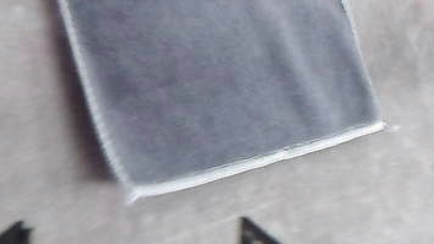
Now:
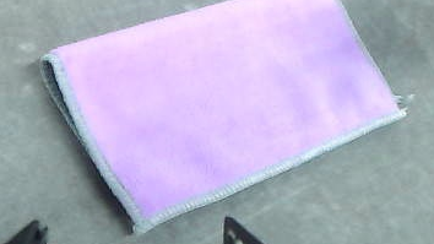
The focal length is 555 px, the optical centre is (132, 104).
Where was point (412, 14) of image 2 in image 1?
[421, 35]
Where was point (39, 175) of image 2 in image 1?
[9, 126]
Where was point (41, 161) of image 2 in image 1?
[15, 108]
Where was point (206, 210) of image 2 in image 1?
[175, 206]
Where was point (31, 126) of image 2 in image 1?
[12, 62]
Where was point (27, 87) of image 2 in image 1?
[18, 9]
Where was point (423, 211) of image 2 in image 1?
out of view
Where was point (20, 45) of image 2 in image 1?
out of view
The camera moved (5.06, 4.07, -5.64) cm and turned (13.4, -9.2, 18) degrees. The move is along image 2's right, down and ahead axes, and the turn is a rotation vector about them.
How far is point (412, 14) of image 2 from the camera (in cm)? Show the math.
Same point in image 1: (421, 35)
Lens distortion: small
With the camera's turn undone = (421, 35) rotated by (-13.4, 9.2, -18) degrees = (517, 56)
Shift in x = 517 - 412 = 105 px
Pixels from centre = 517 - 132 = 385 px
Depth = (focal length × move right - pixels from centre × move ahead) / shift = (555 × 5.06 - 385 × (-5.64)) / 105 = (2808.3 - (-2171.4)) / 105 = 4979.7 / 105 = 47.4 cm
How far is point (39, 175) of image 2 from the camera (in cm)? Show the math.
Same point in image 1: (9, 126)
Lens distortion: small
With the camera's turn undone = (9, 126) rotated by (-13.4, 9.2, -18) degrees = (129, 280)
Shift in y = 280 - 175 = 105 px
Pixels from centre = 280 - 104 = 176 px
Depth = (focal length × move down - pixels from centre × move ahead) / shift = (555 × 4.07 - 176 × (-5.64)) / 105 = (2258.85 - (-992.64)) / 105 = 3251.49 / 105 = 31.0 cm
